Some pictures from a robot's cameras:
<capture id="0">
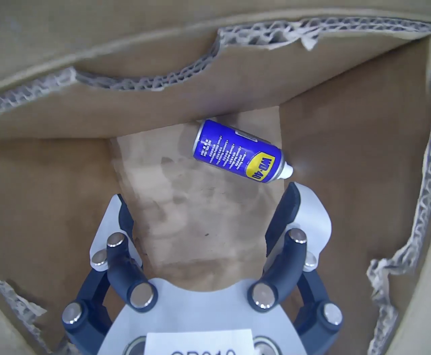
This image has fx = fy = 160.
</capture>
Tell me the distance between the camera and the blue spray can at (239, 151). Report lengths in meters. About 0.17 metres.
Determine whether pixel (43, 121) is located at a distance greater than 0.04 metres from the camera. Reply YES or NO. YES.
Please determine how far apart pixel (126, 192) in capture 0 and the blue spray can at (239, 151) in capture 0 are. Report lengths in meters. About 0.16 metres.
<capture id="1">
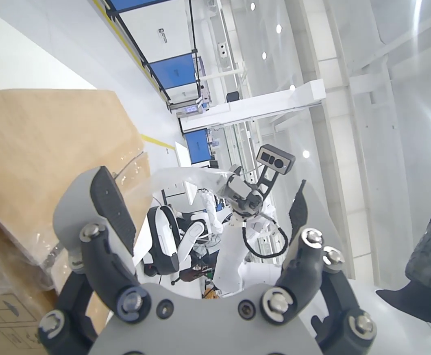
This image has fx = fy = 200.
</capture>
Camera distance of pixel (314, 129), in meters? About 6.52 metres.
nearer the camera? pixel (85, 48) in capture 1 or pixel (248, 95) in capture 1 Pixel (85, 48) in capture 1.
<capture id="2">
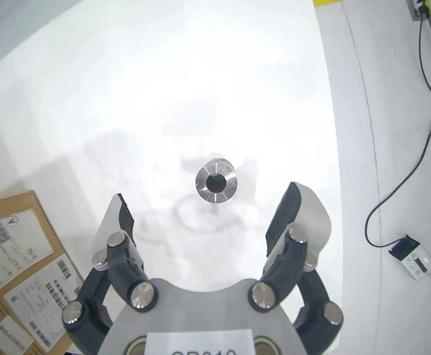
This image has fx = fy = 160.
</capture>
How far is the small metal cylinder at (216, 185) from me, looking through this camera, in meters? About 0.14 metres.
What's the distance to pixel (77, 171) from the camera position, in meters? About 0.22 metres.
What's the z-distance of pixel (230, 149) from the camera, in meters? About 0.19 metres.
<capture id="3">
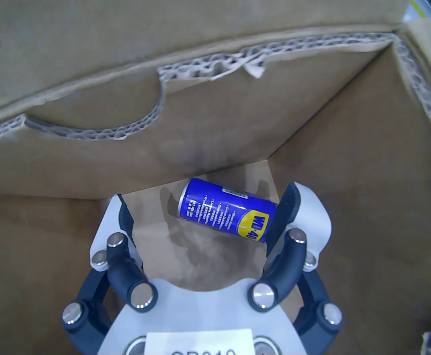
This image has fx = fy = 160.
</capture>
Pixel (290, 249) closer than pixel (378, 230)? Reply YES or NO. YES.
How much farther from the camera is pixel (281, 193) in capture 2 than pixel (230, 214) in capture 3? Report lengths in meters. 0.03 metres.
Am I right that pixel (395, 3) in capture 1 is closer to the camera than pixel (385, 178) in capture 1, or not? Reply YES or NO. YES.
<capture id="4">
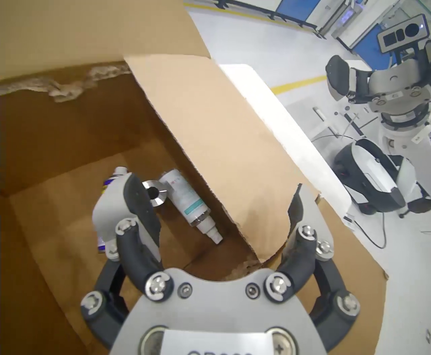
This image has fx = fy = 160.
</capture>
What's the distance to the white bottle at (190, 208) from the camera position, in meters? About 0.24 metres.
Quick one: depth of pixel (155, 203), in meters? About 0.22 metres.
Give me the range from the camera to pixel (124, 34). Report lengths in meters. About 0.16 metres.
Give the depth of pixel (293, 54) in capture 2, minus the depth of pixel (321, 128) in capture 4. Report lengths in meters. -1.27 metres.
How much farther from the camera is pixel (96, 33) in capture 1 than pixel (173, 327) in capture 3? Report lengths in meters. 1.93 metres.
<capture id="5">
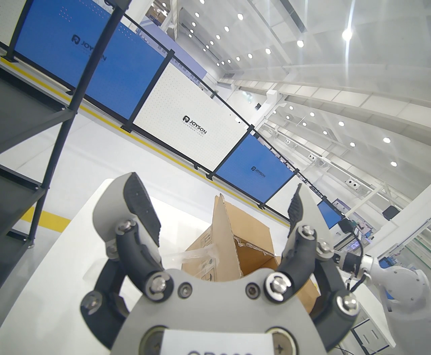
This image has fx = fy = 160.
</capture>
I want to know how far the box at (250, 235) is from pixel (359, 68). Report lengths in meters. About 7.65 metres.
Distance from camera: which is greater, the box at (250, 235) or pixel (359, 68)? Pixel (359, 68).
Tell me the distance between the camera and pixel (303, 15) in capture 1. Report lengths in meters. About 5.34 metres.
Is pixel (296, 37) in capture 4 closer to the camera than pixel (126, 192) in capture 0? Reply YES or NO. NO.
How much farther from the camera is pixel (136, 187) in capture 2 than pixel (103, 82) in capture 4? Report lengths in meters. 0.06 metres.
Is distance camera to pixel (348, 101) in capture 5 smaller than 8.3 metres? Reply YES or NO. YES.
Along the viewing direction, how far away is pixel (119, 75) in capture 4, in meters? About 0.16 metres.
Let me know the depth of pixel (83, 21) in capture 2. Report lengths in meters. About 0.17 metres.
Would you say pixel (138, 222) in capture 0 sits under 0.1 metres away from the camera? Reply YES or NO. NO.
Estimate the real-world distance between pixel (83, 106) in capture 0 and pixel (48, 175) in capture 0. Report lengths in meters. About 0.07 metres.
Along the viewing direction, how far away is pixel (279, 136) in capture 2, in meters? About 0.18 metres.
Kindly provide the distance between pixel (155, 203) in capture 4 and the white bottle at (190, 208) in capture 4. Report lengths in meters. About 0.05 metres.
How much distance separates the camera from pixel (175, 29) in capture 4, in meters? About 0.19 metres.
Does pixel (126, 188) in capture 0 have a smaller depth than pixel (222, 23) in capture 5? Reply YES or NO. YES.
